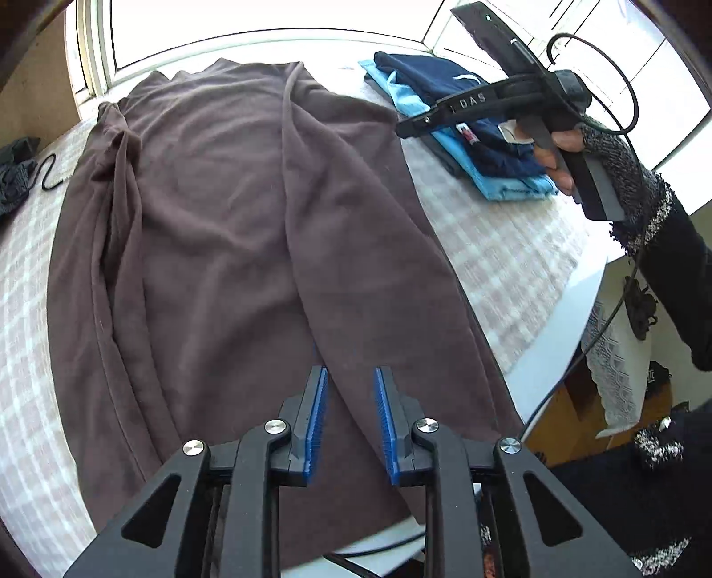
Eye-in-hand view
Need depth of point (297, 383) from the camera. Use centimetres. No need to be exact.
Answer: 15 centimetres from the camera.
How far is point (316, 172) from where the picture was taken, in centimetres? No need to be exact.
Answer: Roughly 20 centimetres from the viewpoint.
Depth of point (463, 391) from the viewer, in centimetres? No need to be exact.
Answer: Depth: 17 centimetres.
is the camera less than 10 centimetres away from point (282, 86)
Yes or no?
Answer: no
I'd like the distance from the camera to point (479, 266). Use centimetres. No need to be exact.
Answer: Roughly 22 centimetres.
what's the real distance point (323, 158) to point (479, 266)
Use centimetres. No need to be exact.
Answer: About 16 centimetres, straight-line.
